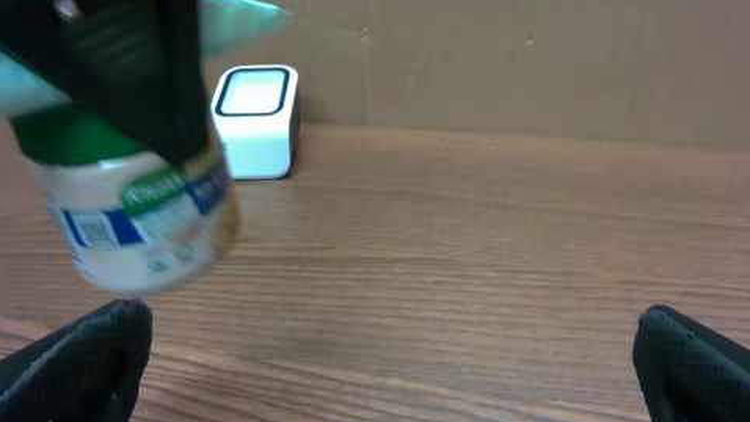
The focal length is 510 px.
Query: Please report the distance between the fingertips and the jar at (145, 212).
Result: My estimate: 5 in.
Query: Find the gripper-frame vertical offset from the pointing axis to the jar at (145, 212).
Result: Go 1 in down.
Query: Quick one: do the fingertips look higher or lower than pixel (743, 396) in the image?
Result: In the image, the fingertips appear higher than pixel (743, 396).
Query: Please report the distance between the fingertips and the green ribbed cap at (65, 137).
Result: My estimate: 5 in.
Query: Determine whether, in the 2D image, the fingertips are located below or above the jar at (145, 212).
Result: In the 2D image, the fingertips are below the jar at (145, 212).
